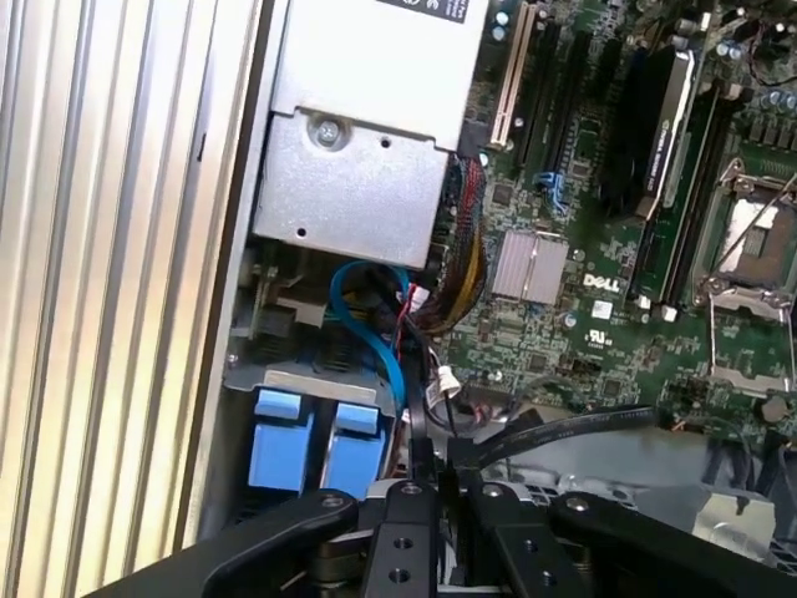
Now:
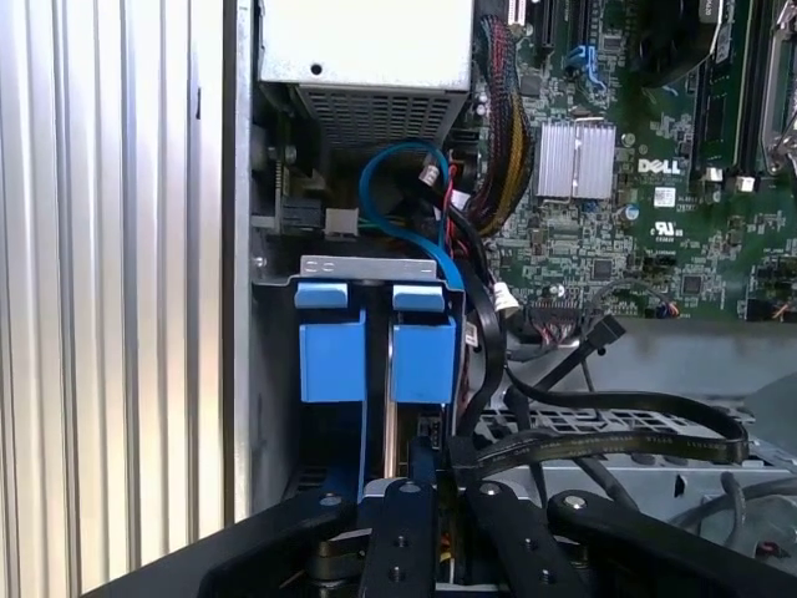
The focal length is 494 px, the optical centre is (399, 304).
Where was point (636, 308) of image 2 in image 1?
[561, 400]
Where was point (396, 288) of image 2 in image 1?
[341, 406]
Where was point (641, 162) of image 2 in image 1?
[587, 277]
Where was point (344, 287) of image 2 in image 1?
[298, 399]
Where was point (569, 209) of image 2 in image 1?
[518, 307]
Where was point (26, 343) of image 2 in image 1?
[3, 342]
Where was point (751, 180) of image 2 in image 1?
[674, 311]
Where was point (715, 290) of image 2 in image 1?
[630, 395]
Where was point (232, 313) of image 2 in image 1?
[201, 415]
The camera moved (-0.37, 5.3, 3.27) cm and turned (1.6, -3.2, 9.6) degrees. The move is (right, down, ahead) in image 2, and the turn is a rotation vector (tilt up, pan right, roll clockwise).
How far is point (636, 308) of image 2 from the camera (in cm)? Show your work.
Same point in image 1: (561, 400)
Lens distortion: small
Without the rotation = (561, 400) rotated by (-1.6, 3.2, -9.6) degrees = (608, 385)
Disparity in y = 385 − 308 = 77 px
Pixels from centre = 385 − 304 = 81 px
Depth = (focal length × move down − pixels from centre × move ahead) / disparity = (494 × 5.3 − 81 × 3.27) / 77 = (2618.2 − 264.87) / 77 = 2353.33 / 77 = 30.6 cm
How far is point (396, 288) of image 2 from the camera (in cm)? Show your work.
Same point in image 1: (341, 406)
Lens distortion: small
Without the rotation = (341, 406) rotated by (-1.6, 3.2, -9.6) degrees = (387, 426)
Disparity in y = 426 − 288 = 138 px
Pixels from centre = 426 − 304 = 122 px
Depth = (focal length × move down − pixels from centre × move ahead) / disparity = (494 × 5.3 − 122 × 3.27) / 138 = (2618.2 − 398.94) / 138 = 2219.26 / 138 = 16.1 cm
